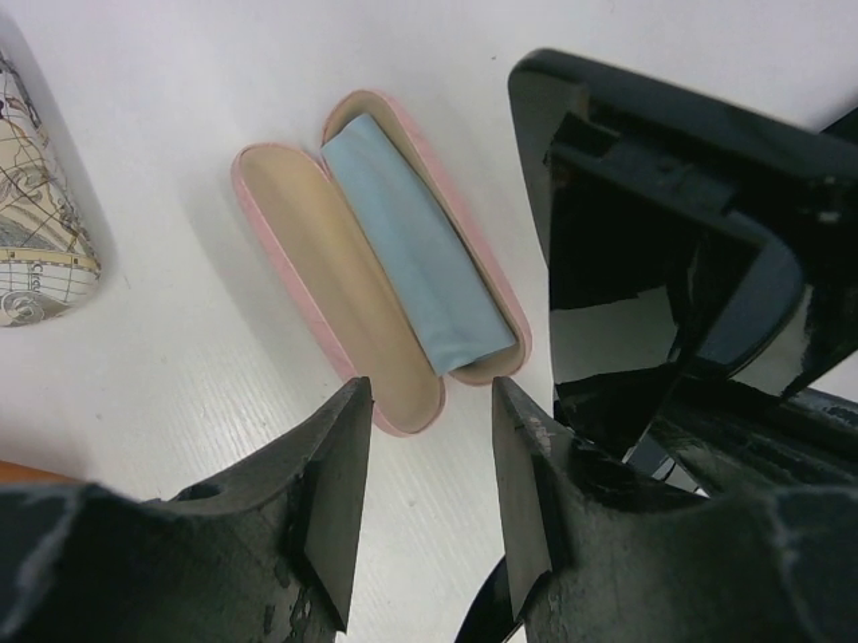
<question>Please give distance of the map-patterned case at [48, 264] from the light-blue cloth at [460, 327].</question>
<answer>19.5 cm or so.</answer>
<question>So how far away from us is the pink case at [299, 215] in this picture?</question>
<answer>About 25.7 cm from the camera.</answer>
<question>The light-blue cloth length?</question>
<answer>Roughly 13.6 cm.</answer>
